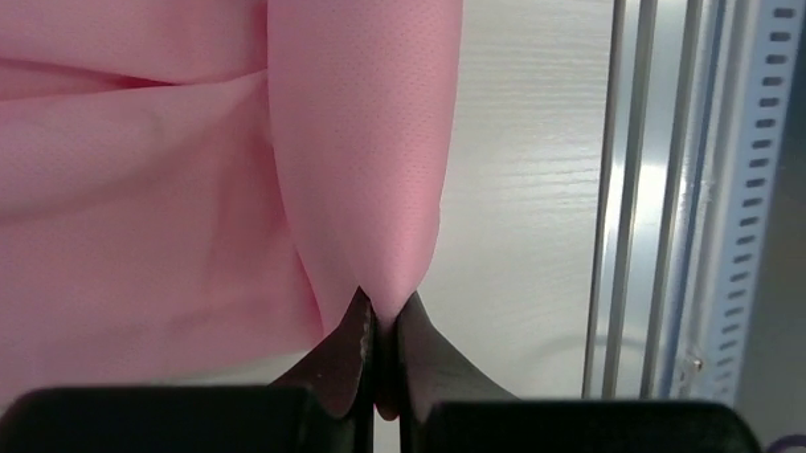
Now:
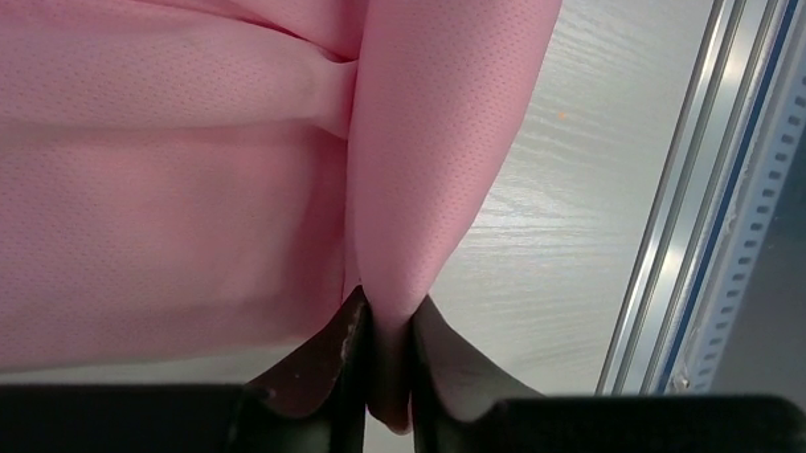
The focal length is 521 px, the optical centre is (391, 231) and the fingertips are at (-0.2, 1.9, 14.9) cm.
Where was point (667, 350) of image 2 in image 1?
[667, 330]
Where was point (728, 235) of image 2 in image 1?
[712, 201]
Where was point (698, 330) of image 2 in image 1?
[702, 305]
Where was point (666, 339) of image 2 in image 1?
[663, 319]
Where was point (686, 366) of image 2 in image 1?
[695, 345]
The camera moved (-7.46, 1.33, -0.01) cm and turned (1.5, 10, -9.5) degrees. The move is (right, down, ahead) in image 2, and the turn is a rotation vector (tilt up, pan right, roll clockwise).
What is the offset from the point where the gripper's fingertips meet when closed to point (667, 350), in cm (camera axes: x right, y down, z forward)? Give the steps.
Match in image 1: (667, 330)
Lens distortion: small
Without the rotation = (667, 330) rotated by (-1.5, -10, 9.5) degrees = (542, 371)
Disparity in x = 542 − 667 = -125 px
Pixels from centre = 542 − 391 = 151 px
Depth = (focal length × move right − pixels from centre × move ahead) / disparity = (521 × (-7.46) − 151 × (-0.01)) / (-125) = (-3886.66 − (-1.51)) / (-125) = -3885.15 / (-125) = 31.1 cm
Right of the camera ≈ 16.7 cm
Down from the camera ≈ 7.2 cm
From the fingertips = (right, down, depth) − fingertips = (16.7, 7.2, 31.1) − (-0.2, 1.9, 14.9) = (16.9, 5.3, 16.2) cm
Is that point where the fingertips would close? no
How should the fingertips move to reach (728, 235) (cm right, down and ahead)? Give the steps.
Match in image 1: (712, 201)
Lens distortion: small
Without the rotation = (712, 201) rotated by (-1.5, -10, 9.5) degrees = (597, 258)
Disparity in x = 597 − 728 = -131 px
Pixels from centre = 597 − 391 = 206 px
Depth = (focal length × move right − pixels from centre × move ahead) / disparity = (521 × (-7.46) − 206 × (-0.01)) / (-131) = (-3886.66 − (-2.06)) / (-131) = -3884.6 / (-131) = 29.7 cm
Right of the camera ≈ 19.5 cm
Down from the camera ≈ 0.2 cm
From the fingertips = (right, down, depth) − fingertips = (19.5, 0.2, 29.7) − (-0.2, 1.9, 14.9) = (19.7, -1.7, 14.8) cm
Is that point where the fingertips would close? no
